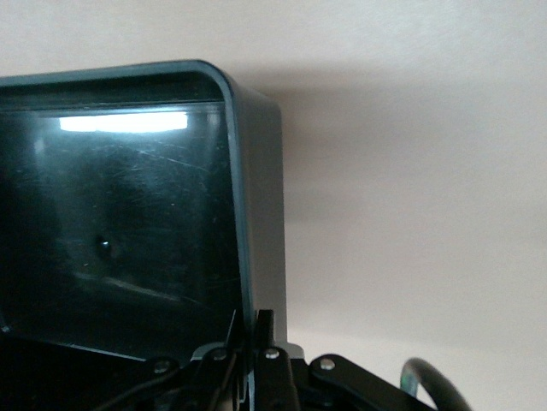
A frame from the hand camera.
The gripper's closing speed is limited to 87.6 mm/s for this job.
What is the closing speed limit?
The closing speed limit is 87.6 mm/s.

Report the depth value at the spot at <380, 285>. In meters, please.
0.345

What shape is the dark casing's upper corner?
The upper corner is smoothly rounded.

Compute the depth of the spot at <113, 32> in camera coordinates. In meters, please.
0.290

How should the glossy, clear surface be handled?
Touch it gently and keep hard gripper parts from scraping it, as it already looks scratched.

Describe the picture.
A dark, box-like casing with a scratched, glossy front stands against a plain pale background, with black gripper parts and a curved dark cable at the bottom.

